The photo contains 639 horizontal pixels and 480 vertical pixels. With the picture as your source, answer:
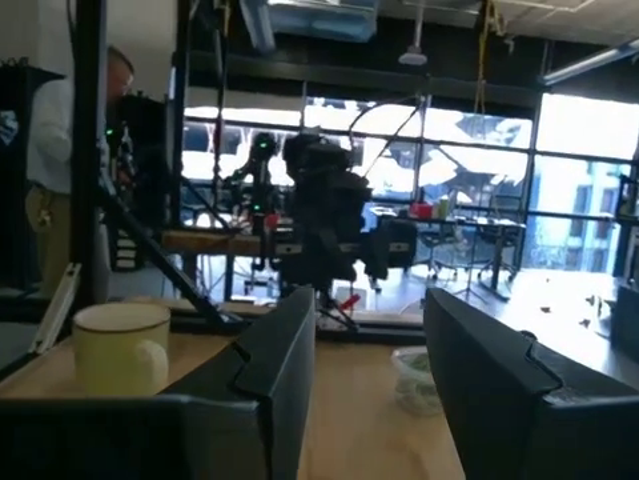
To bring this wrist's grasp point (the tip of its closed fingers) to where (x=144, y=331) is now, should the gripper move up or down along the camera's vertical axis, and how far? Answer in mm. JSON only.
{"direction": "down", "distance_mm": 74}

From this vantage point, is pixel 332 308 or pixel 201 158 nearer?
pixel 332 308

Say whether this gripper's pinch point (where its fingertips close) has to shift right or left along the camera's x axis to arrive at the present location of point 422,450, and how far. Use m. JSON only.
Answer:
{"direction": "right", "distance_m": 0.096}

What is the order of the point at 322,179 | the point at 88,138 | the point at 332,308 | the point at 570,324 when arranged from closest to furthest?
the point at 322,179 → the point at 88,138 → the point at 332,308 → the point at 570,324

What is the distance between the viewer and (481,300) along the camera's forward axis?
393.5 centimetres

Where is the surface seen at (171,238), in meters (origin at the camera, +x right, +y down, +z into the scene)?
(-0.564, -0.008, 1.682)

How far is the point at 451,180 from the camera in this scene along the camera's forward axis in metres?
4.441

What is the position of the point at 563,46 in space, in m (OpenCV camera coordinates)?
(2.561, -2.029, 4.386)

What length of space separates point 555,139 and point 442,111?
4.077 feet

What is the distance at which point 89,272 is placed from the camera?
2.393ft

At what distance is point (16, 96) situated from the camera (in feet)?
10.095

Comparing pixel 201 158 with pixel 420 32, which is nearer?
pixel 201 158

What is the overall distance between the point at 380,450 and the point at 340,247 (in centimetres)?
22.6

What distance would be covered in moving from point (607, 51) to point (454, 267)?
102.35 inches

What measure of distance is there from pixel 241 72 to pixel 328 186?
411.0 cm

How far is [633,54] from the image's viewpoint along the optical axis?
3.955 m

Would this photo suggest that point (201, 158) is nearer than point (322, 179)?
No

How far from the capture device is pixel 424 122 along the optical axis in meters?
4.413

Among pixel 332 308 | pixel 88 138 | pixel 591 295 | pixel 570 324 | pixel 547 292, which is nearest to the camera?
pixel 88 138

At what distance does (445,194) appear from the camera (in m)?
4.438

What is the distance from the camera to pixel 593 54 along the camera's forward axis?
4297 mm

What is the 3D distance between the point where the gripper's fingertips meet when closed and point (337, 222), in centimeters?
42.7

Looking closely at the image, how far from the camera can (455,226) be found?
421.9 centimetres

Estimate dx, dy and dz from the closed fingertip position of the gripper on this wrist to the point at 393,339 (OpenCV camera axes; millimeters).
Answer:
(115, 156, 649)

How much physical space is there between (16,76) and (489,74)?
13.582 feet

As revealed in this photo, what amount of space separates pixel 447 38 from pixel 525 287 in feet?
8.761

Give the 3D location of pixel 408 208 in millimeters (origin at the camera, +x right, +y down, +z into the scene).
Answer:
(865, -305, 4192)
